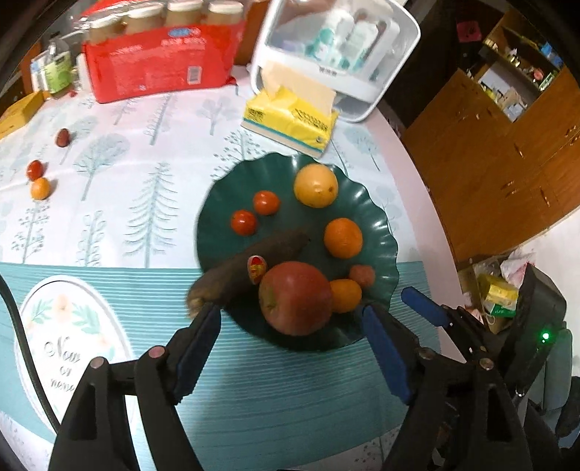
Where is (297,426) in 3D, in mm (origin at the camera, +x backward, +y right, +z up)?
(-172, 8, -195)

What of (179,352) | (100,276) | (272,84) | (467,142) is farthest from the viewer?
(467,142)

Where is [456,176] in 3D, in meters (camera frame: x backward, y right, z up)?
(-1.367, 1.278, 0.473)

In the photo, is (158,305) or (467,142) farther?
(467,142)

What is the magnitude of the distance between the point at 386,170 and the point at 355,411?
0.40 m

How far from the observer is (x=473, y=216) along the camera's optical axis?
1246mm

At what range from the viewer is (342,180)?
0.31 m

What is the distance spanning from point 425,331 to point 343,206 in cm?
22.1

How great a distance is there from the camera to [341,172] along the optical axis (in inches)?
12.19

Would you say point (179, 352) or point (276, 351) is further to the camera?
point (276, 351)

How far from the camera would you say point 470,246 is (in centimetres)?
127.5

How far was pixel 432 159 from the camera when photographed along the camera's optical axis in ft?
5.18

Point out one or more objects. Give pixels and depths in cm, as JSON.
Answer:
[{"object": "worktop", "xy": [117, 204], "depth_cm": 21.6}, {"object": "green plate", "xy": [380, 234], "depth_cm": 29.0}, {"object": "yellow-orange citrus fruit", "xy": [315, 184], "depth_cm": 25.8}, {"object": "tablecloth", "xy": [150, 204], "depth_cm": 23.1}, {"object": "dull brown elongated tuber", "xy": [226, 278], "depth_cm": 17.4}, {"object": "red-and-yellow blushed round apple", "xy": [295, 297], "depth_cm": 16.9}]

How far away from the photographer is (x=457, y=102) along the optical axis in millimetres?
1232

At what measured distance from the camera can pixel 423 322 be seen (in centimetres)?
27.5

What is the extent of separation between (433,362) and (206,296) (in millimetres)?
145

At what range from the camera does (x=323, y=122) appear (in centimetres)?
31.0
